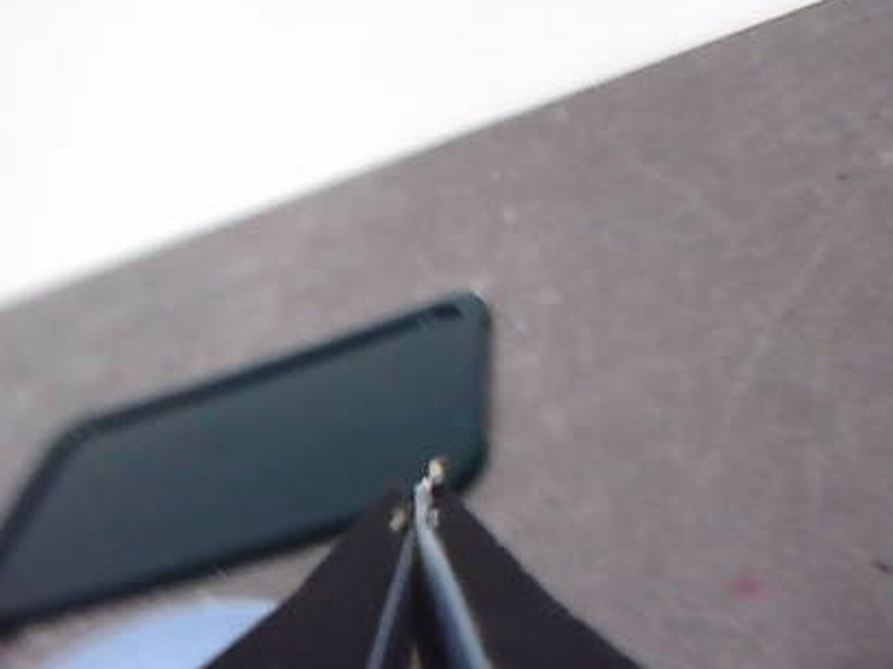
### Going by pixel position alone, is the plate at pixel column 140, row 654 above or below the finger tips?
below

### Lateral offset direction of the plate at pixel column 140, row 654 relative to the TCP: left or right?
left

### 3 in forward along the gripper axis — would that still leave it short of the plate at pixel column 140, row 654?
yes

